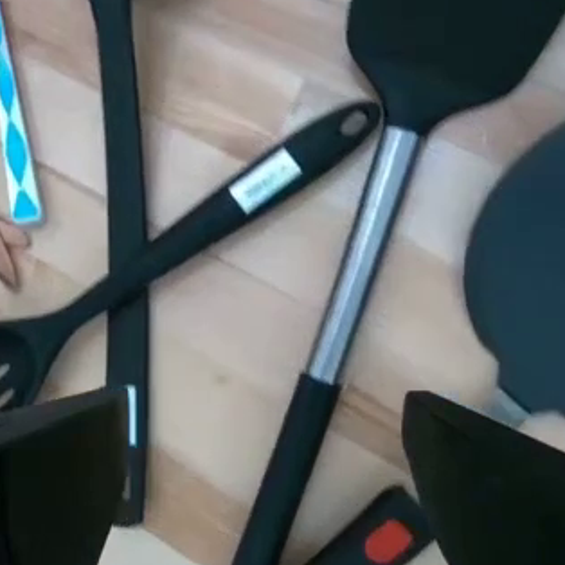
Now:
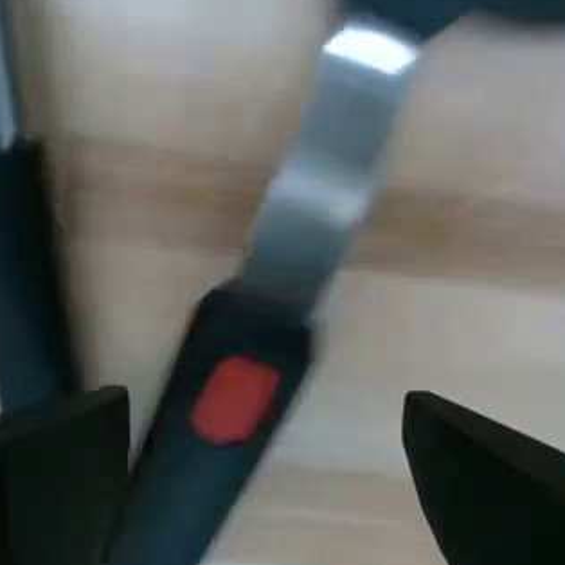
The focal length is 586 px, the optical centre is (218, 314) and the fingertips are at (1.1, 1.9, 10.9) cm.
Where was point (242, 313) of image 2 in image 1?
[405, 499]
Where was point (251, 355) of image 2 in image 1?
[402, 521]
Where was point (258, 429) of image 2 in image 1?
[393, 562]
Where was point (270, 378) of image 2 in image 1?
[407, 537]
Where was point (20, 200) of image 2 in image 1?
[322, 406]
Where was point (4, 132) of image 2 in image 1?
[330, 374]
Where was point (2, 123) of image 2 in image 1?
[331, 369]
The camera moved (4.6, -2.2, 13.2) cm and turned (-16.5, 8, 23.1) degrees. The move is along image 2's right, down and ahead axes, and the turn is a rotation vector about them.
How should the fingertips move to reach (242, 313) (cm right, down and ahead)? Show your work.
Match in image 1: (405, 499)
Lens distortion: small
Without the rotation = (405, 499) rotated by (16.5, -8, -23.1) degrees = (336, 260)
Parallax in x = 336 - 242 = 94 px
Pixels from centre = 336 - 218 = 118 px
Depth = (focal length · move right - pixels from centre · move ahead) / parallax = (586 · 4.6 - 118 · 13.2) / 94 = (2695.6 - 1557.6) / 94 = 1138 / 94 = 12.1 cm
Right of the camera = (x - centre x) · depth / focal length = (242 - 218) · 12.1 / 586 = 0.5 cm
Down from the camera = (y - centre y) · depth / focal length = (313 - 314) · 12.1 / 586 = 0.0 cm
Offset = (right, down, depth) - fingertips = (0.5, 0.0, 12.1) - (1.1, 1.9, 10.9) = (-0.6, -1.9, 1.2) cm
Between the fingers? no
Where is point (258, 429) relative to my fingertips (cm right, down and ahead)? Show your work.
Match in image 1: (393, 562)
Lens distortion: small
Without the rotation = (393, 562) rotated by (16.5, -8, -23.1) degrees = (344, 316)
Parallax in y = 316 - 429 = -113 px
Pixels from centre = 316 - 314 = 2 px
Depth = (focal length · move down - pixels from centre · move ahead) / parallax = (586 · (-2.2) - 2 · 13.2) / (-113) = (-1289.2 - 26.4) / (-113) = -1315.6 / (-113) = 11.6 cm
Right of the camera = (x - centre x) · depth / focal length = (258 - 218) · 11.6 / 586 = 0.8 cm
Down from the camera = (y - centre y) · depth / focal length = (429 - 314) · 11.6 / 586 = 2.3 cm
Offset = (right, down, depth) - fingertips = (0.8, 2.3, 11.6) - (1.1, 1.9, 10.9) = (-0.3, 0.4, 0.7) cm
Between the fingers? maybe
